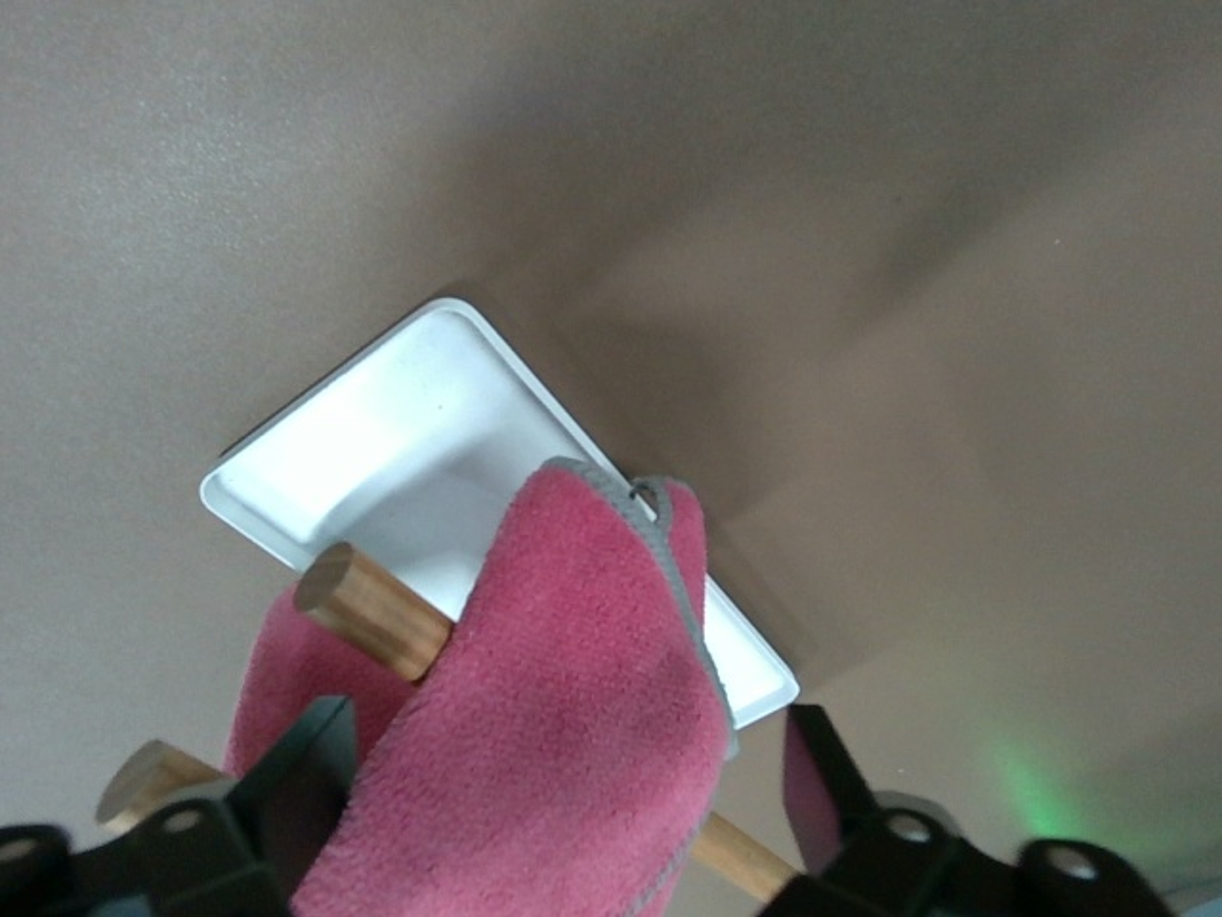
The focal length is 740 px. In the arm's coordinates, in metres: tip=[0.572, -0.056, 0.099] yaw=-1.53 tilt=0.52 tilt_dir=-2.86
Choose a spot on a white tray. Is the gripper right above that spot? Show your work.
White tray: at (401, 459)
Where the gripper would land: (570, 746)
Gap right in the picture ≈ -0.043 m
Gap up in the picture ≈ 0.015 m
Picture right, in the arm's axes = (cos(yaw), sin(yaw)) = (cos(-1.53), sin(-1.53)) = (0.041, -0.999)
Picture up, in the arm's axes = (-sin(yaw), cos(yaw)) = (0.999, 0.041)
Move = gap right × picture right + gap up × picture up = -0.043 × (0.041, -0.999) + 0.015 × (0.999, 0.041) = (0.013, 0.044) m
Goal = tip + move = (0.572, -0.056) + (0.013, 0.044) = (0.585, -0.012) m
Distance to move = √(0.013² + 0.044²) = 0.046 m
Lined up (within 0.02 m)? 0.046 ≥ 0.02, so no
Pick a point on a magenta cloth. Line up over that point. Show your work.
Magenta cloth: at (537, 782)
Where the gripper would land: (570, 746)
Gap right in the picture ≈ -0.007 m
Gap up in the picture ≈ 0.005 m, ignoring height (the point only appears below the landing spot because of the viewpoint)
Picture right, in the arm's axes = (cos(yaw), sin(yaw)) = (cos(-1.53), sin(-1.53)) = (0.041, -0.999)
Picture up, in the arm's axes = (-sin(yaw), cos(yaw)) = (0.999, 0.041)
Move = gap right × picture right + gap up × picture up = -0.007 × (0.041, -0.999) + 0.005 × (0.999, 0.041) = (0.005, 0.007) m
Goal = tip + move = (0.572, -0.056) + (0.005, 0.007) = (0.577, -0.049) m
Distance to move = √(0.005² + 0.007²) = 0.009 m
Already lined up (within 0.02 m)? 0.009 < 0.02, so yes
